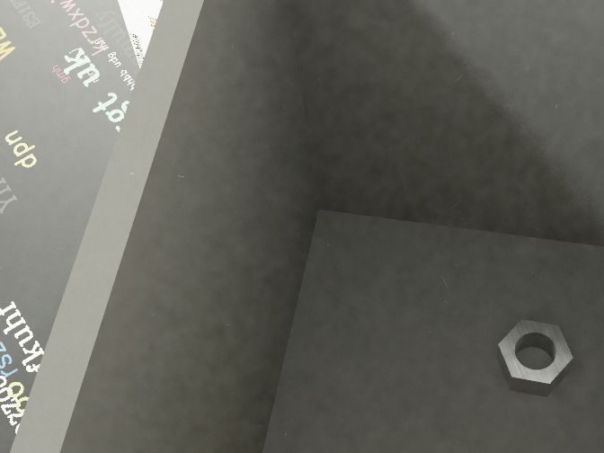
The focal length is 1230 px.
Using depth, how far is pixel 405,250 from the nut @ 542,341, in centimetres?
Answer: 7 cm.
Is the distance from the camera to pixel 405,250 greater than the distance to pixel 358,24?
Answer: Yes.
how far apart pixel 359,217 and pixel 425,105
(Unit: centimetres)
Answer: 9 cm.
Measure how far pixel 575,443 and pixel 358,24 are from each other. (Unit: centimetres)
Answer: 18 cm.
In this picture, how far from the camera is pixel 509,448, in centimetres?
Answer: 48 cm.
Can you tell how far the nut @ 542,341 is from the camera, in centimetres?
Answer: 49 cm.
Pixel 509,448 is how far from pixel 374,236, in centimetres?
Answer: 11 cm.
